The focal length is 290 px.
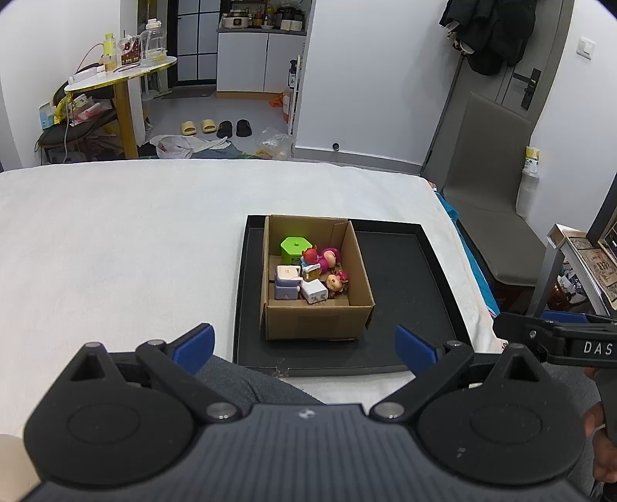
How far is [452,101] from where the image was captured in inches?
54.52

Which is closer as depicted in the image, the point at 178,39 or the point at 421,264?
the point at 421,264

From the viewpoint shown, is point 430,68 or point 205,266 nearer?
point 205,266

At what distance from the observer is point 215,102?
7.437 ft

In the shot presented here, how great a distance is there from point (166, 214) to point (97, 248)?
182 mm

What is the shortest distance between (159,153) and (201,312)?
4.445ft

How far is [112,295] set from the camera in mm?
450

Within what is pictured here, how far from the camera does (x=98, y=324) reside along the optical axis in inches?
15.98

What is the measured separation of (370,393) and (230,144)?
1.726 meters

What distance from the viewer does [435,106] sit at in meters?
1.469

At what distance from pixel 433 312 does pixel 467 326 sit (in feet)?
0.269

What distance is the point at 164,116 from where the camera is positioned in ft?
6.597

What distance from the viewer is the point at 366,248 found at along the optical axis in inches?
24.32

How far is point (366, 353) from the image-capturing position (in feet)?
1.461

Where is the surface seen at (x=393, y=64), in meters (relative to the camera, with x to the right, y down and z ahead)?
(0.489, -1.080, 1.290)

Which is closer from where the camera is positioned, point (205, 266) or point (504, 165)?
point (205, 266)

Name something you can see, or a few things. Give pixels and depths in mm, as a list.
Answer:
- grey chair (490, 185): 912 mm
- yellow-legged side table (119, 77): 750 mm
- open cardboard box (317, 316): 385 mm
- white charger (314, 292): 471 mm
- green cube (294, 247): 511 mm
- white bed cover (115, 247): 527 mm

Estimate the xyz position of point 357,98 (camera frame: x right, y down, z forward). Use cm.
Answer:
(29.8, -91.8, 146.3)
